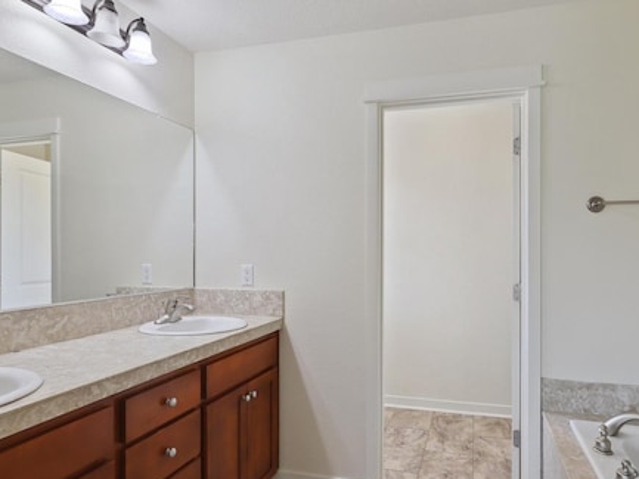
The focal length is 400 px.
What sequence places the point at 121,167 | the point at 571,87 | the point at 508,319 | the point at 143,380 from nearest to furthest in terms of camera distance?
the point at 143,380 → the point at 571,87 → the point at 121,167 → the point at 508,319

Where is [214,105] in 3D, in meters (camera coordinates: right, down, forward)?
(-0.57, -0.76, 2.32)

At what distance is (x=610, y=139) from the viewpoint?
5.19 feet

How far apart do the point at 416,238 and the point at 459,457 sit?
152cm

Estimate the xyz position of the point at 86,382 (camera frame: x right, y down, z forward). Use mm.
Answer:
(-628, 393, 1166)

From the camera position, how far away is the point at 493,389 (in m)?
2.79

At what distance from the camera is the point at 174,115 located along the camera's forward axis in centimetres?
227

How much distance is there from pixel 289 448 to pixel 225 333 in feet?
2.69

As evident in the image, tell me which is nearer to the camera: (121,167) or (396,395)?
(121,167)

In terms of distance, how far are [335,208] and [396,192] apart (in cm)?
120

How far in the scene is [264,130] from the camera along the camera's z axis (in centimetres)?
220

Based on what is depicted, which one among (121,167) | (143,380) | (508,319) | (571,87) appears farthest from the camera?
(508,319)

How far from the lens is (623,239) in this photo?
156cm

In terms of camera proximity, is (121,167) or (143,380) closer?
(143,380)

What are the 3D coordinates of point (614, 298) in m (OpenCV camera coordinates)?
(1.28, 0.25, 1.57)

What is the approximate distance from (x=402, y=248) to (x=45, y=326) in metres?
2.24

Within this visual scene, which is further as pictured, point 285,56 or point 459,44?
point 285,56

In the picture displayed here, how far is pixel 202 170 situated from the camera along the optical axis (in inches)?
92.0

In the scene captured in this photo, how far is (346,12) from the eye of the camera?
1.85 metres

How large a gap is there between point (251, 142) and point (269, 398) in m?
1.36

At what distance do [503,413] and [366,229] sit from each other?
190 centimetres

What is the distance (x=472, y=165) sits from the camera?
284 centimetres

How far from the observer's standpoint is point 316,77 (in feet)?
6.88
